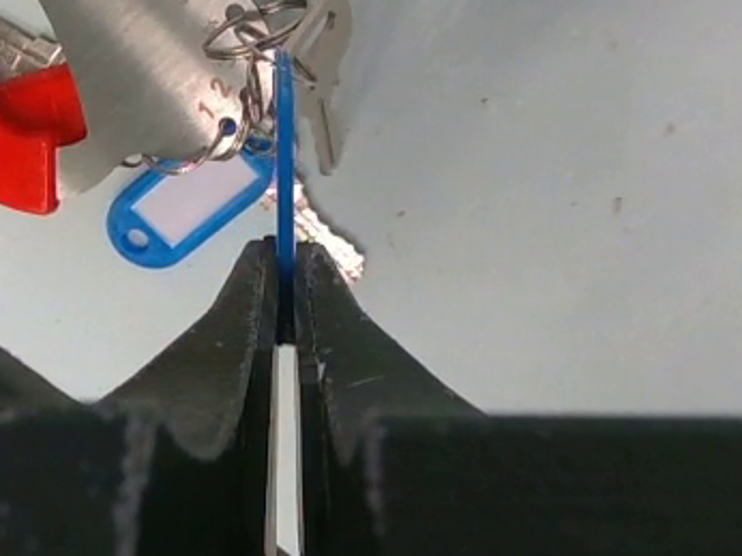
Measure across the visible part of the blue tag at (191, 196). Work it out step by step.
Real size ~ 2.1 cm
Endpoints: (165, 161), (218, 231)
Size in the image = sqrt((218 - 165)**2 + (231 - 161)**2) = 88 px
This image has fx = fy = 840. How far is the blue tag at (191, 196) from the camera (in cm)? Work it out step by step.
Distance from the camera = focal length * real size / size in the image = 840 * 2.1 / 88 = 20.0 cm
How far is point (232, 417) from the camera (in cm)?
7.4
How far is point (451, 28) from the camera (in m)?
0.185
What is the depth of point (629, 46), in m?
0.182
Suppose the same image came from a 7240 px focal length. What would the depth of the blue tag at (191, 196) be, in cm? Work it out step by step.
Distance from the camera = focal length * real size / size in the image = 7240 * 2.1 / 88 = 172.8 cm
